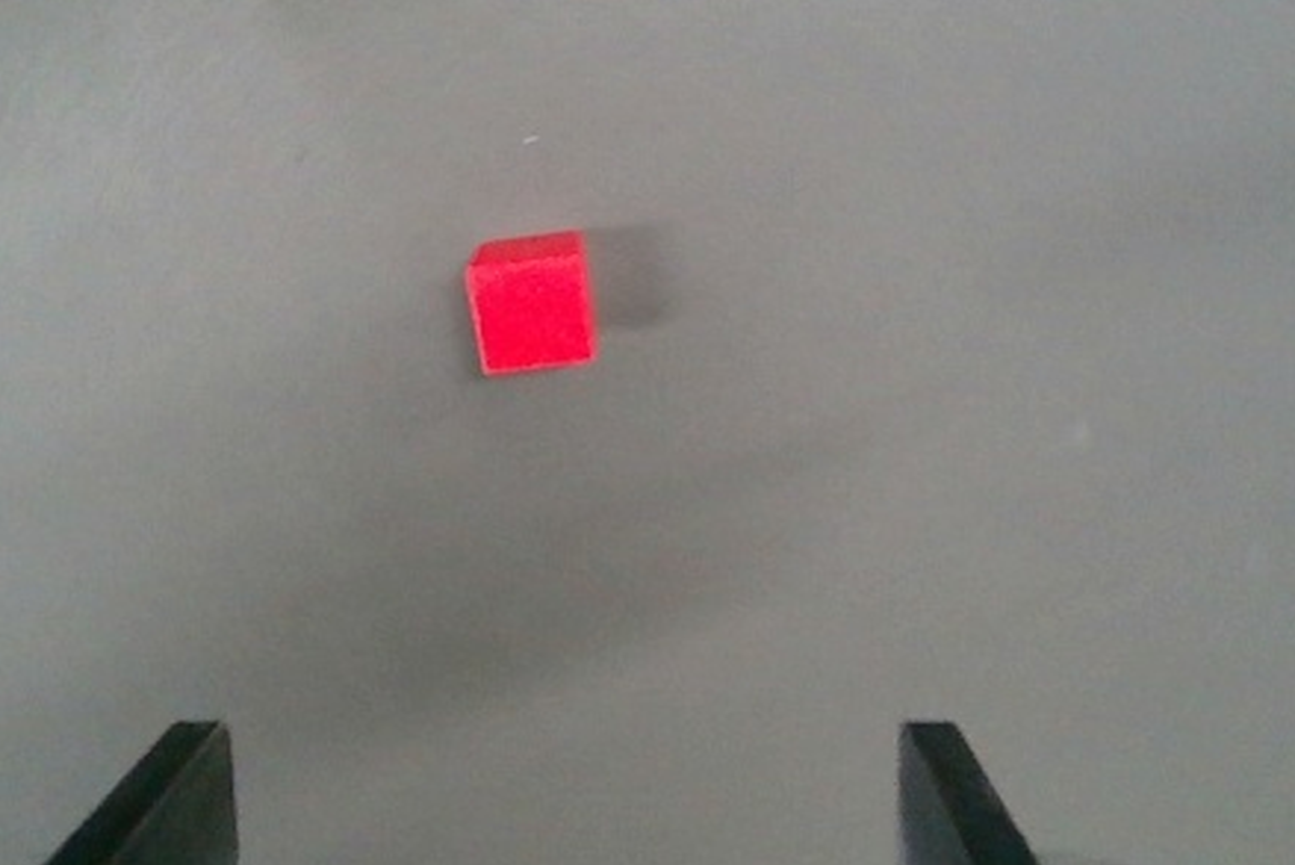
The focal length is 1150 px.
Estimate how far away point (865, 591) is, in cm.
42.5
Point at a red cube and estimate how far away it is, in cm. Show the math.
Position in the image: (529, 284)
Edge pixels: (521, 237), (538, 366)
Size in the image = sqrt((538 - 521)**2 + (366 - 237)**2) = 130 px
Physical size ~ 4.2 cm
Distance from the camera = focal length * physical size / size in the image = 1150 * 4.2 / 130 = 37.2 cm
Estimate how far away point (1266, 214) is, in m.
0.382
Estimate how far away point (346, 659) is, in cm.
43.3
